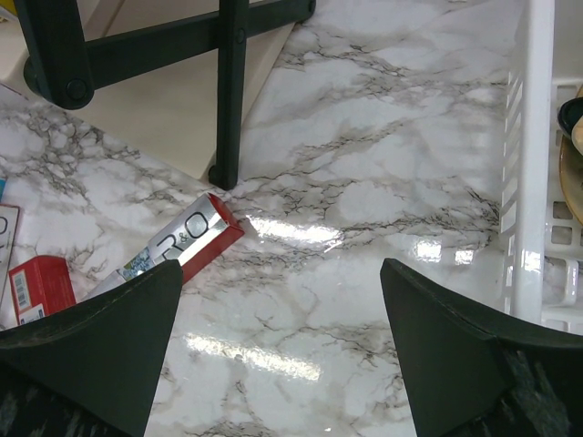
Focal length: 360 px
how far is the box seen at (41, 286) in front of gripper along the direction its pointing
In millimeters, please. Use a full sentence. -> The approach depth from the fingertips to the box seen at (41, 286) is about 125 mm.
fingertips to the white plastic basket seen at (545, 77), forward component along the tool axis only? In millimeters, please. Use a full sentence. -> Along the gripper's pointing direction, the white plastic basket lies ahead of the fingertips by 94 mm.
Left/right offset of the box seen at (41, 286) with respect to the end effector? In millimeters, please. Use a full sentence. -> The TCP must translate sideways to align with the box seen at (41, 286), by 283 mm to the left.
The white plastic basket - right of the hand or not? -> Yes
